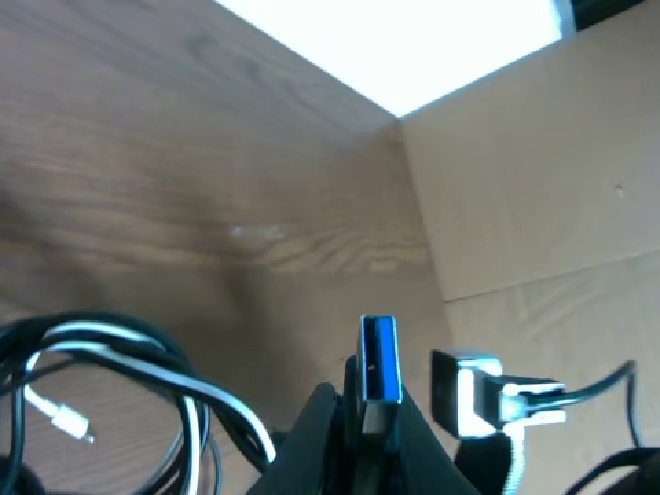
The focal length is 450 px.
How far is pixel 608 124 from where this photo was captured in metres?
0.746

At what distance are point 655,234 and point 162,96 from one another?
760 mm

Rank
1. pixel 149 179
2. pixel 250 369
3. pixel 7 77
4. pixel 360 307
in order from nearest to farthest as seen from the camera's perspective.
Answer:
pixel 7 77, pixel 149 179, pixel 250 369, pixel 360 307

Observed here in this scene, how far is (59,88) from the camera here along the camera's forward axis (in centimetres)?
37.1

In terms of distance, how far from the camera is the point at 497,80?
34.16 inches

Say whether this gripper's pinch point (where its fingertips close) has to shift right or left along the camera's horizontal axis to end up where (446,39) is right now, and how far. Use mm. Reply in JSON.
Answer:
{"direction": "right", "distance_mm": 195}

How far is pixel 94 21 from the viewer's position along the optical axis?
0.415 meters

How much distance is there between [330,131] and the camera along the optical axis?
71.7 centimetres

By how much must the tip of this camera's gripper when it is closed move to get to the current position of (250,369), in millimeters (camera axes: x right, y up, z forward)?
(-83, -86, 352)

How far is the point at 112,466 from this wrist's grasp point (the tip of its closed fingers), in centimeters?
30.2

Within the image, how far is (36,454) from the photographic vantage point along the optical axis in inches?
11.42

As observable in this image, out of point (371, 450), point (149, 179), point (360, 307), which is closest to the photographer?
point (371, 450)

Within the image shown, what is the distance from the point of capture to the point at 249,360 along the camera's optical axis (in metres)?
0.449

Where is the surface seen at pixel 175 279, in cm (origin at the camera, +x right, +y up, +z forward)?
(-13.6, -2.9, 40.6)

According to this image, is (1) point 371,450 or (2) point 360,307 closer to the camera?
(1) point 371,450

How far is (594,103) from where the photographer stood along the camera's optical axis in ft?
2.497

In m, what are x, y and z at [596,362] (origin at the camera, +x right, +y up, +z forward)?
(0.464, -0.200, 0.740)

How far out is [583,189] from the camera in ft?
2.510

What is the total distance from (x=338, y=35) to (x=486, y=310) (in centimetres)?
56.0

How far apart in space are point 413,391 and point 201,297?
1.357 ft

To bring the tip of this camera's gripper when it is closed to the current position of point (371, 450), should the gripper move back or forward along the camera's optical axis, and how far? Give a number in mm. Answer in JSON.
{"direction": "back", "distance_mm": 20}

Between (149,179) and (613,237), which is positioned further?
(613,237)

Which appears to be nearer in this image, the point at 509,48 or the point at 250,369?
the point at 250,369

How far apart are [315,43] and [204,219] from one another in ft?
1.293

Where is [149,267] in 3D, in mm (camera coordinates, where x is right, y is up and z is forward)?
(-152, -17, 390)

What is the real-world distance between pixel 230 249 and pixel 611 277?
0.647m

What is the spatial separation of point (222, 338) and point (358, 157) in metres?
0.448
